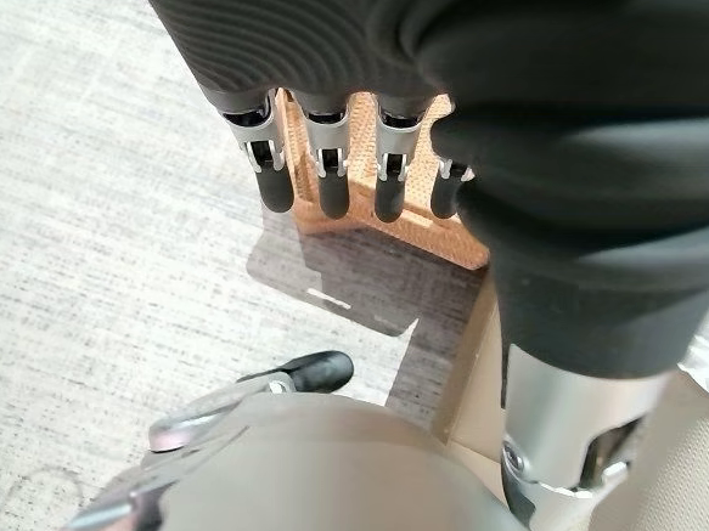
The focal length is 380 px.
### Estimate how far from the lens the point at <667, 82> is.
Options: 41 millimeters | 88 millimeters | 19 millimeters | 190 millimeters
41 millimeters

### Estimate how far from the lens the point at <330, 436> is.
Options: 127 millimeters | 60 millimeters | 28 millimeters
127 millimeters

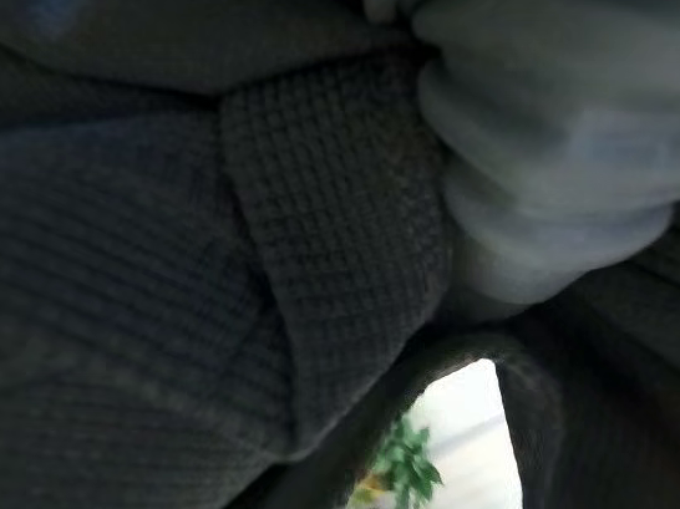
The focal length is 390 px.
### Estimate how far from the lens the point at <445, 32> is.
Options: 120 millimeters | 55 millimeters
55 millimeters

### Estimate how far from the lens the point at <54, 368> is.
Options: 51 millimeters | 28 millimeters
51 millimeters

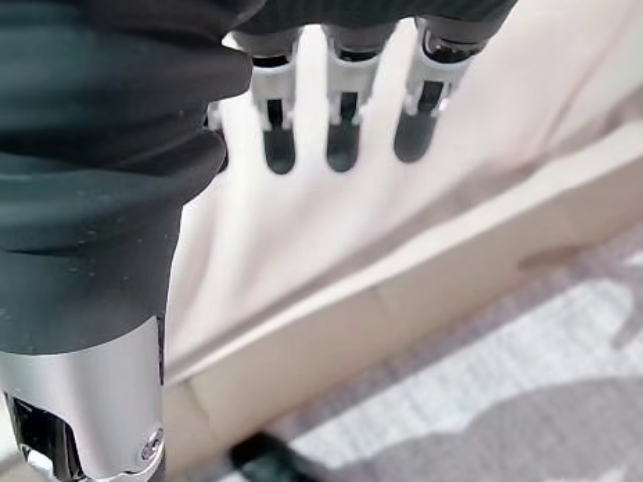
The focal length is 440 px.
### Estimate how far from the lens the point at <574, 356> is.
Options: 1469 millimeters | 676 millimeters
676 millimeters

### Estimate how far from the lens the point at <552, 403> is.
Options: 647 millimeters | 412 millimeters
647 millimeters

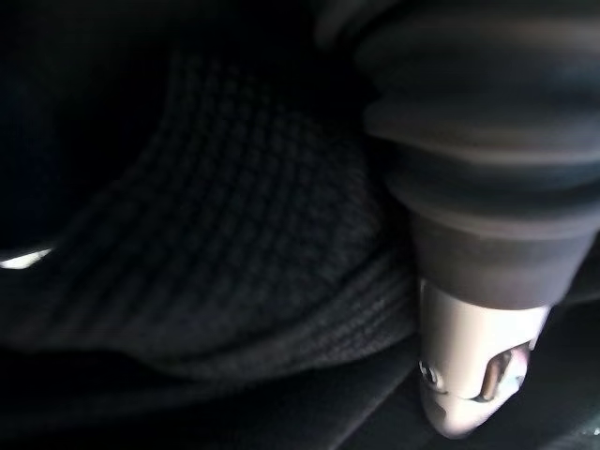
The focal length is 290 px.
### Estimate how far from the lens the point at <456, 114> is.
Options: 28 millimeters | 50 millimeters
50 millimeters

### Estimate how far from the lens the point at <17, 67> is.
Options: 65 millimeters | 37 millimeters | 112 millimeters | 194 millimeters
65 millimeters

